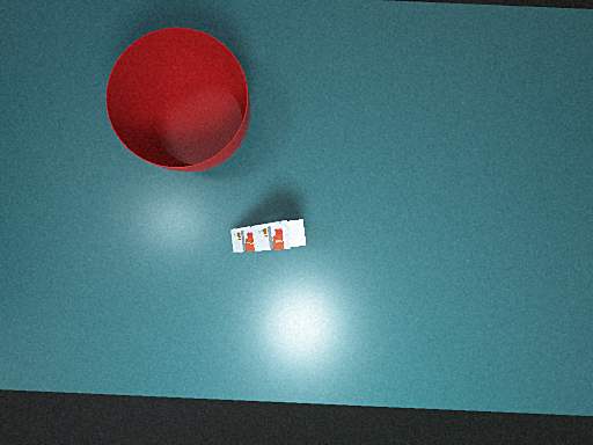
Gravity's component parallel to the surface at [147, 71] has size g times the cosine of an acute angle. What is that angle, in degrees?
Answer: 12
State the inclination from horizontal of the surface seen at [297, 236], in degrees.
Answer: 0
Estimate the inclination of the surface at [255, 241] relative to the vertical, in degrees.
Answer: 43
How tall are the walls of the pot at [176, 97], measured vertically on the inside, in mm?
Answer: 108
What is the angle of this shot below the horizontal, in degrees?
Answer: 89
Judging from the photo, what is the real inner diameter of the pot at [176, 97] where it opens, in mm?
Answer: 209
